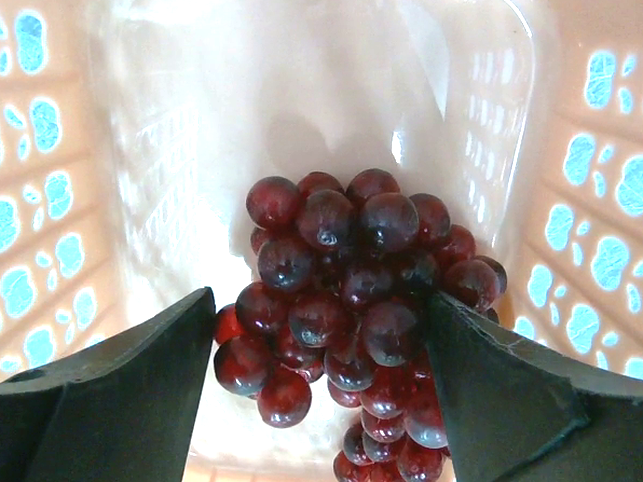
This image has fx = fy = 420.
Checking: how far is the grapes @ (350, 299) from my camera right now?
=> 12.4 cm
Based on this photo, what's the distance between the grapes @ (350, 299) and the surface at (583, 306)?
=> 6.8 cm
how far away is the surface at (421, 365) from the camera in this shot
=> 13.1 cm
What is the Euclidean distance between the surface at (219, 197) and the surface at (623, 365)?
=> 13.4 cm
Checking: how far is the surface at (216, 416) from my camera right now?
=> 20.8 cm
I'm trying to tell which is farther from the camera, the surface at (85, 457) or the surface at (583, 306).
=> The surface at (583, 306)
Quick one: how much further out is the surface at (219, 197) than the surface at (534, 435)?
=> 8.4 cm
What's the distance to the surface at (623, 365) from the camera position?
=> 10.6 cm
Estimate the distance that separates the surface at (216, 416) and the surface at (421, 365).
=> 12.4 cm
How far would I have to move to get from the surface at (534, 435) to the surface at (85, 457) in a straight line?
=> 7.5 cm
